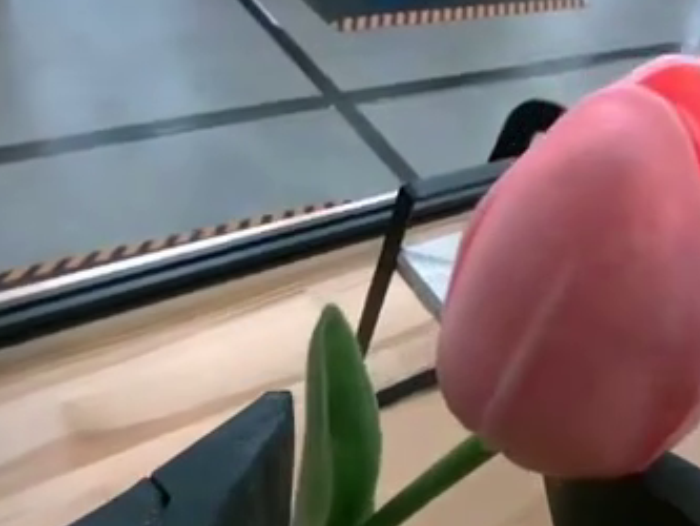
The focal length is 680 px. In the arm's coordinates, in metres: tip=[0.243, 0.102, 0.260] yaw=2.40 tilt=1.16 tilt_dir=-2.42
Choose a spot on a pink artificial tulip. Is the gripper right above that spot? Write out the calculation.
Pink artificial tulip: pixel (614, 276)
Going straight down, the gripper lands at: (428, 431)
Error right in the picture ~ 0.002 m
Error up in the picture ~ -0.017 m (measured in the arm's xy plane; from this camera angle, the point appears above the landing spot)
Picture right, in the arm's axes = (cos(yaw), sin(yaw)) = (cos(2.40), sin(2.40)) = (-0.737, 0.675)
Picture up, in the arm's axes = (-sin(yaw), cos(yaw)) = (-0.675, -0.737)
Move = error right * picture right + error up * picture up = 0.002 * (-0.737, 0.675) + (-0.017) * (-0.675, -0.737) = (0.010, 0.014) m
Goal = tip + move = (0.243, 0.102) + (0.010, 0.014) = (0.253, 0.116) m
Length of the move = sqrt(0.010**2 + 0.014**2) = 0.017 m
Lined up (within 0.02 m)? 0.017 < 0.02, so yes
